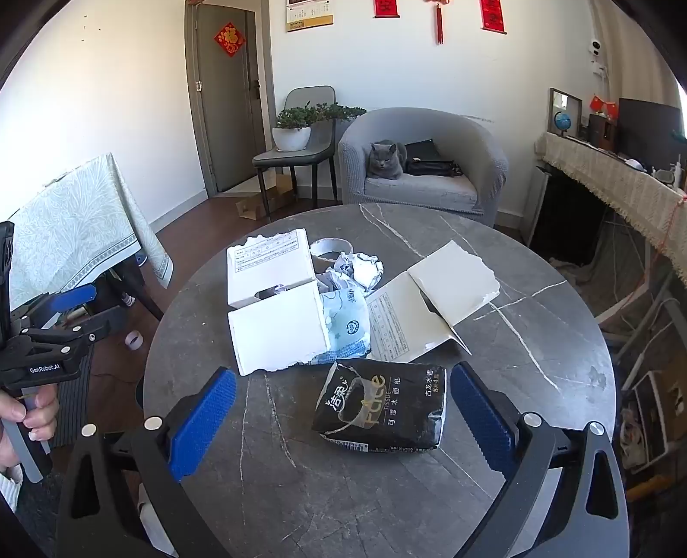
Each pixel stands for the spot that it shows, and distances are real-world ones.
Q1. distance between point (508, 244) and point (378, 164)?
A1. about 30.9in

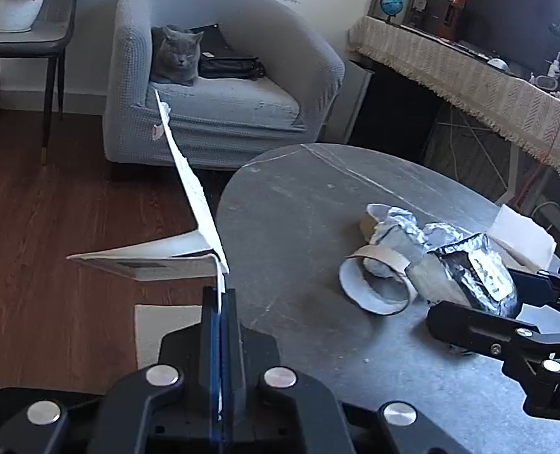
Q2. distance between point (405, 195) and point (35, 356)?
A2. about 28.4in

